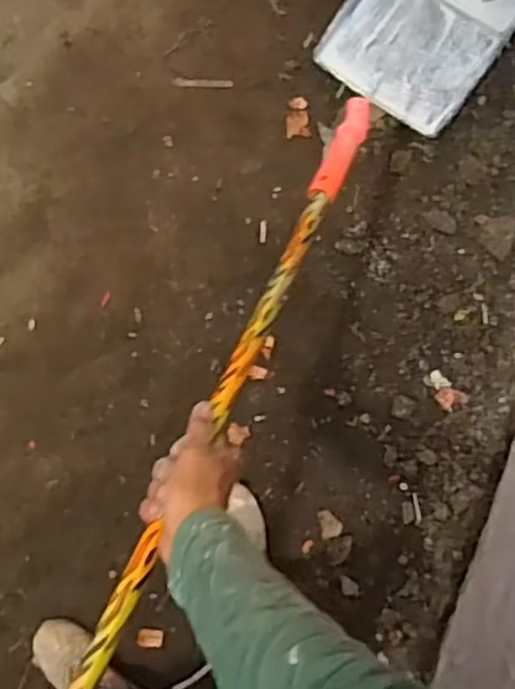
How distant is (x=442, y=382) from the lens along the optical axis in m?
1.303

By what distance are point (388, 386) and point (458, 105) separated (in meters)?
0.512

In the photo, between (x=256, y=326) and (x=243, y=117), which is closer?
(x=256, y=326)

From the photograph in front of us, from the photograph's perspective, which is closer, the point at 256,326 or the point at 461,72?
the point at 256,326

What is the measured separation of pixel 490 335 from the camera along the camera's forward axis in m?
1.287

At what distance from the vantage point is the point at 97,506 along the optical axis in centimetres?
125.9

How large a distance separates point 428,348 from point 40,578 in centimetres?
78.6

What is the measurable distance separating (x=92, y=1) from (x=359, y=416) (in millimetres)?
901

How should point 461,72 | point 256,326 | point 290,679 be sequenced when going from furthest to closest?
point 461,72, point 256,326, point 290,679

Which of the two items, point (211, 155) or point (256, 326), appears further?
point (211, 155)

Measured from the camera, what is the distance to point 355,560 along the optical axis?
129.5cm

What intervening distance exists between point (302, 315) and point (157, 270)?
0.887 ft

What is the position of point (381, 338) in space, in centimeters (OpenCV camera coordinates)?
(22.3, -1.1, 127.9)

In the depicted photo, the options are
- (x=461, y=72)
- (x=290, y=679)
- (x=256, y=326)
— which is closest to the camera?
(x=290, y=679)

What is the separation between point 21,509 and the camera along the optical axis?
4.158 ft

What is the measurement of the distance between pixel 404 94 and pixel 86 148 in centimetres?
58.2

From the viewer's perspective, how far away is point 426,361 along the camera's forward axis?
4.254 ft

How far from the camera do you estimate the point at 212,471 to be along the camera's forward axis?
1.988ft

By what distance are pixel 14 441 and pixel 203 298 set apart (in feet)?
1.358

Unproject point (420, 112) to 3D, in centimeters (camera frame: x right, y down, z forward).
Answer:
(29.0, -41.3, 123.7)

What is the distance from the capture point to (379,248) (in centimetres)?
127.6

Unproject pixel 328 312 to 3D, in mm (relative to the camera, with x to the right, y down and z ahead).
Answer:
(127, -57, 1272)

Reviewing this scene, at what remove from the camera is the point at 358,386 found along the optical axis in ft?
4.197
